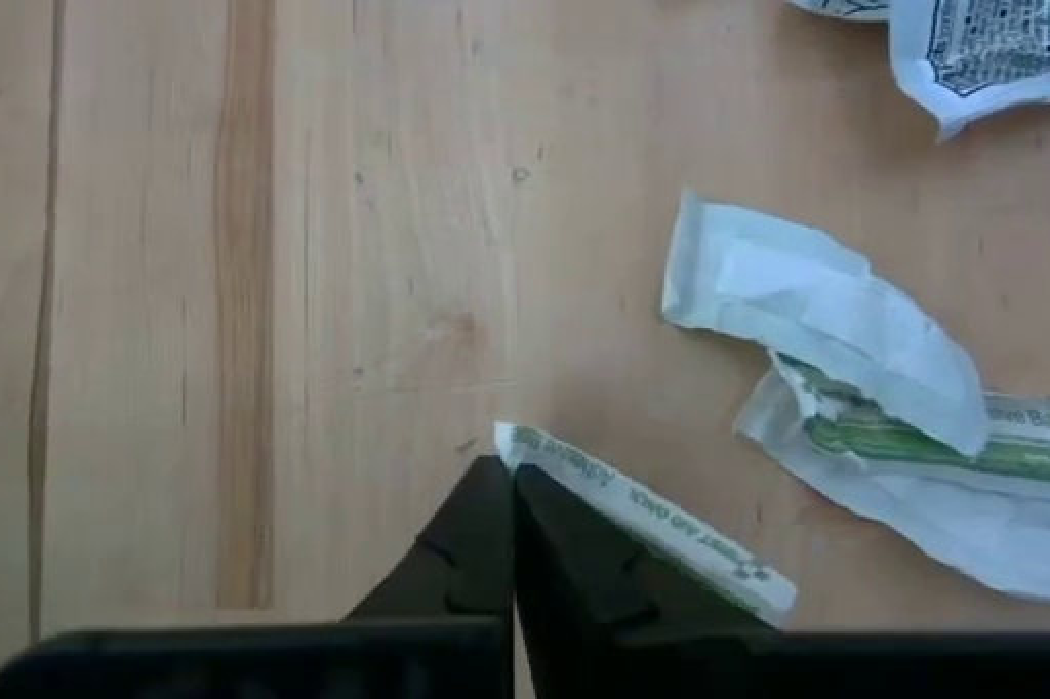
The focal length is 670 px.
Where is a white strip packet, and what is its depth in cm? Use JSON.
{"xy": [1022, 544], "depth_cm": 9.9}
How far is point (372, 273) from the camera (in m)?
0.118
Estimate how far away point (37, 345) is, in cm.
12.4
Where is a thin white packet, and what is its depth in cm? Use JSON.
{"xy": [636, 509], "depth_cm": 10.5}
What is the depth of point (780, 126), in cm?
11.3
